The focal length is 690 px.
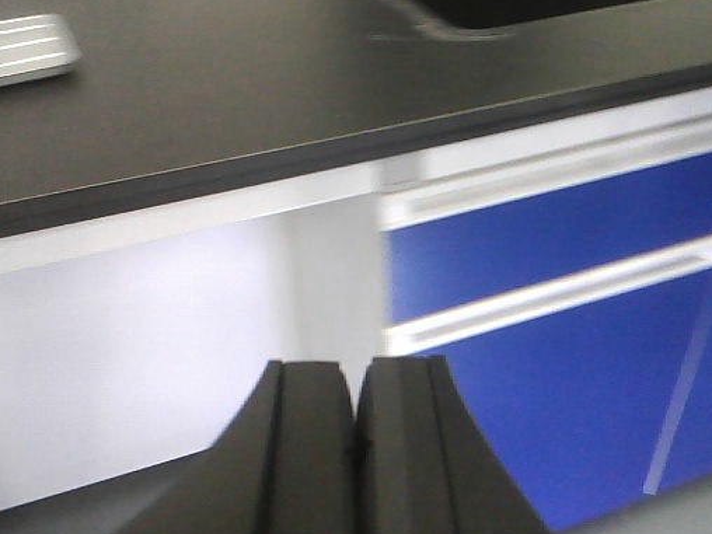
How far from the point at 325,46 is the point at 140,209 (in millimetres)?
226

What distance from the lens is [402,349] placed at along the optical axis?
64.6 centimetres

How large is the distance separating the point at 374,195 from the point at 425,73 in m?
0.10

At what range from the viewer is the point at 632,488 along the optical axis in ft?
3.29

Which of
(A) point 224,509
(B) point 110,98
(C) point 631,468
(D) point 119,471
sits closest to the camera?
(A) point 224,509

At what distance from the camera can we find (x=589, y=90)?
0.52 m

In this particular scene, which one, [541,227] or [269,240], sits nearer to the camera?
[541,227]

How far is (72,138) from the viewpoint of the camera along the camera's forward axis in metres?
0.47

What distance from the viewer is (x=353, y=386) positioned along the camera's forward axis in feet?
2.79

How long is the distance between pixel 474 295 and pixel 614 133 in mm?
183

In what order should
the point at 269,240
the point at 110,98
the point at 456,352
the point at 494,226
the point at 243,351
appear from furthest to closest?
the point at 243,351
the point at 269,240
the point at 456,352
the point at 494,226
the point at 110,98

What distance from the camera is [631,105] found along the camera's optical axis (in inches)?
21.78

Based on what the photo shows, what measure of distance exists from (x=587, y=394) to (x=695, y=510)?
0.58m

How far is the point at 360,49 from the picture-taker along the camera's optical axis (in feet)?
1.87

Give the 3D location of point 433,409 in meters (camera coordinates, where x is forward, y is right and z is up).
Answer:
(0.104, 0.012, -0.021)

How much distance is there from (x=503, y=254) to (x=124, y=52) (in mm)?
375

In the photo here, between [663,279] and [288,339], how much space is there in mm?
626

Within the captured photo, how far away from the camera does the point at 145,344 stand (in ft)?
3.62

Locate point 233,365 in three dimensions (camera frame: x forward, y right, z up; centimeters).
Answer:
(117.6, -20.7, -16.5)

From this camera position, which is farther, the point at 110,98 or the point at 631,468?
the point at 631,468

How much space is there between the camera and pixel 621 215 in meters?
0.63

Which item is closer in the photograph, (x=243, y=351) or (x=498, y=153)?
(x=498, y=153)

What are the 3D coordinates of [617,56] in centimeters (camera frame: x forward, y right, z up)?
(55.7, 21.2, 17.1)
